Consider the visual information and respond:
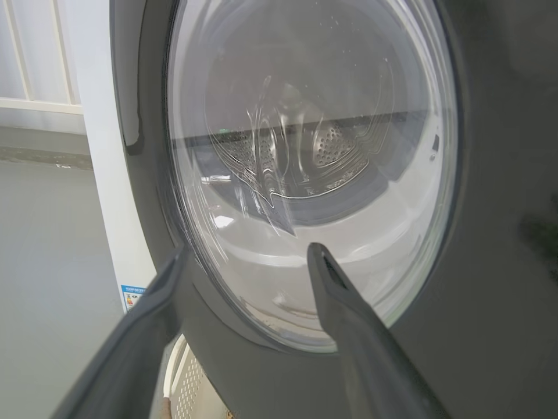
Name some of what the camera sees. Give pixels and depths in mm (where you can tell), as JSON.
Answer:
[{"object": "small blue sticker", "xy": [132, 296]}, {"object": "white railing", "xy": [3, 102], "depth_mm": 1088}]

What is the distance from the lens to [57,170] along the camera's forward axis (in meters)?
1.117

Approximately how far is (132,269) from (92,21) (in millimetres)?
378

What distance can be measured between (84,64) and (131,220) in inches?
8.92

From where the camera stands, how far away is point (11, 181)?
0.999 metres

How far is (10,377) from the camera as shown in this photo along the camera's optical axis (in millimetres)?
459

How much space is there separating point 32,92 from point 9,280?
0.884 meters

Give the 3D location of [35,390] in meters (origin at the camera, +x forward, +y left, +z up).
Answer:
(0.450, 0.417, -0.312)

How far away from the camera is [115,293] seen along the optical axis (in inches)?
25.58

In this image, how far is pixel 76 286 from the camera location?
2.136ft

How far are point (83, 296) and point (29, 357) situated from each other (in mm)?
157

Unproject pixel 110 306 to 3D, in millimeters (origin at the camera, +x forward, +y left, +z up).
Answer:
(621, 379, -220)

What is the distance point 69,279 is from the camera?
66.5 centimetres

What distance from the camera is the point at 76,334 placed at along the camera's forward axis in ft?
1.803

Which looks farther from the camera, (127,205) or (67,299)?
(67,299)

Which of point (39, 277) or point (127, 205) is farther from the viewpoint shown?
point (39, 277)

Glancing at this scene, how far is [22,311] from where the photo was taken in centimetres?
57.1

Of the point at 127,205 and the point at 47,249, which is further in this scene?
the point at 47,249
